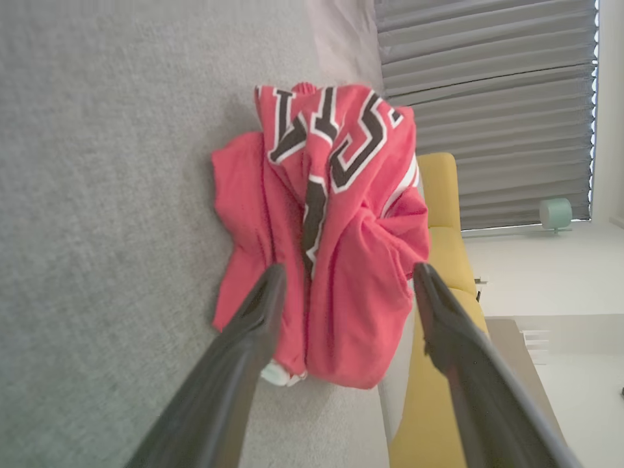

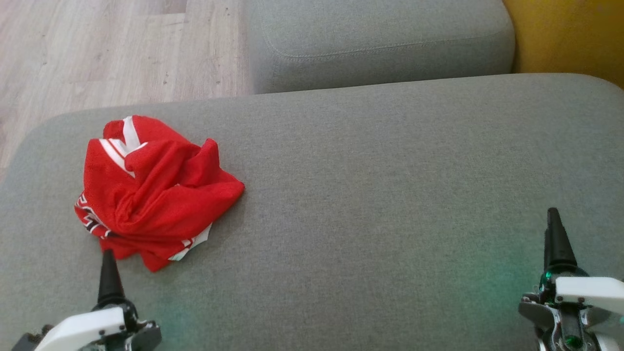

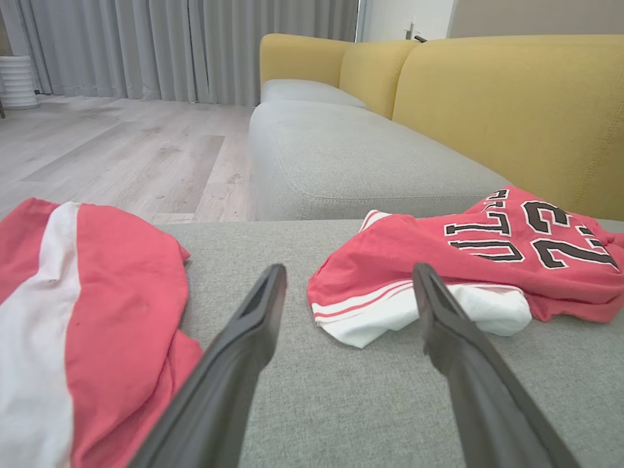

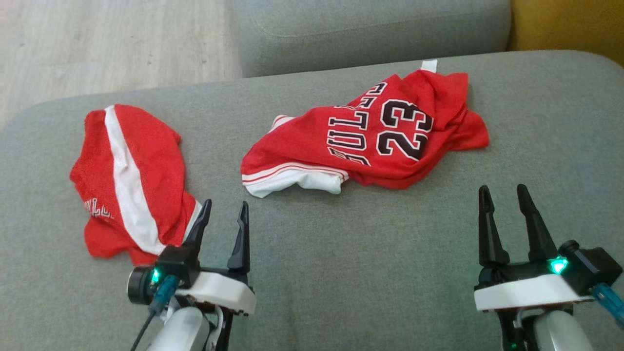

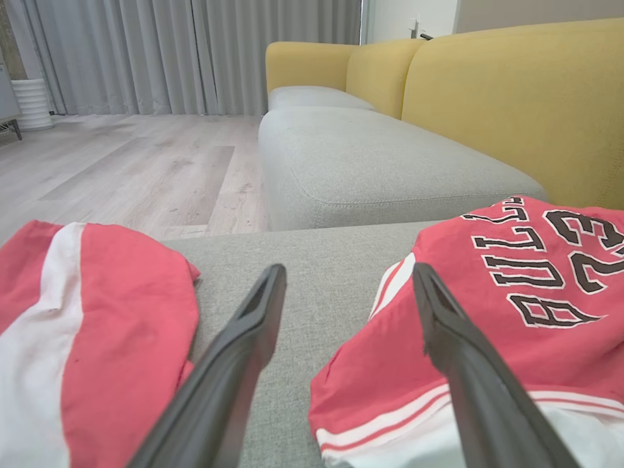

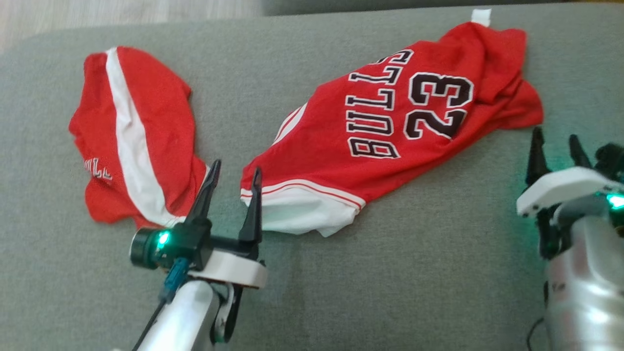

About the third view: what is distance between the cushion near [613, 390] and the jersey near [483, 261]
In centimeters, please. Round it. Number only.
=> 12
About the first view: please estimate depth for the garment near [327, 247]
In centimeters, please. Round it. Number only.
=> 14
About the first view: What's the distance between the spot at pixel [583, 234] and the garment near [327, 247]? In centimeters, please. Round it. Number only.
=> 308
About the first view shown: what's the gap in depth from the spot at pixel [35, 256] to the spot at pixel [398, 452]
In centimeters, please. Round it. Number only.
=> 67
